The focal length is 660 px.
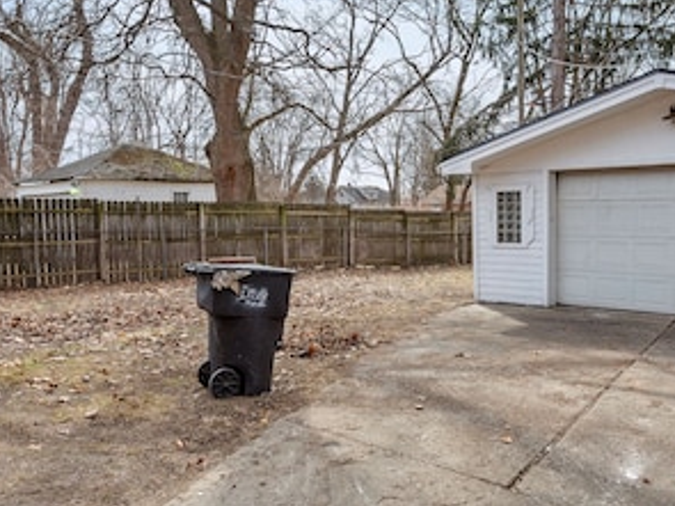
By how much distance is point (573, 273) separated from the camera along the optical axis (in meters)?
9.02

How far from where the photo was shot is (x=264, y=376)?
489 cm

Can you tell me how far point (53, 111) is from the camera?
92.6 feet

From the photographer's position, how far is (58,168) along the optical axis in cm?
2898

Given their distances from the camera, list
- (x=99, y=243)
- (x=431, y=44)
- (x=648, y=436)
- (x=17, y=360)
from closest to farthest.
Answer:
(x=648, y=436)
(x=17, y=360)
(x=99, y=243)
(x=431, y=44)

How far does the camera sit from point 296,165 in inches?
1381

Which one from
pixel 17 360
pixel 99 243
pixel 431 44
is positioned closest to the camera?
pixel 17 360

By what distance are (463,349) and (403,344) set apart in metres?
0.63

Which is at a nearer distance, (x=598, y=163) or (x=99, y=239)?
(x=598, y=163)

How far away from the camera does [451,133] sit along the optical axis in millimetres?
20351

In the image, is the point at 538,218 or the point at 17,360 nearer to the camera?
the point at 17,360

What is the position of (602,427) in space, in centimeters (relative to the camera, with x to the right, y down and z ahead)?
(171, 112, 414)

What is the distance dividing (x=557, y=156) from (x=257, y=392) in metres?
5.83

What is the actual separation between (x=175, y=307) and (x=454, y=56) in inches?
553

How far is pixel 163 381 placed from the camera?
17.7ft

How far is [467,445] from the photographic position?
12.6 ft

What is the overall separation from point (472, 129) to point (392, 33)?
13.6ft

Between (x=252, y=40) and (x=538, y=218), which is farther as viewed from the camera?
(x=252, y=40)

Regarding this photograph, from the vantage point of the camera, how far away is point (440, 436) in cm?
401

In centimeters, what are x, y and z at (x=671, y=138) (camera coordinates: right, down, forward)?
(406, -138, 783)

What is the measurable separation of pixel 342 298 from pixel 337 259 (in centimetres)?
554

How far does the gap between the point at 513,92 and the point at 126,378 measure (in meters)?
15.3

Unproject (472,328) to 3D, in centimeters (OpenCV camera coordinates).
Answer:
(161, 90, 772)
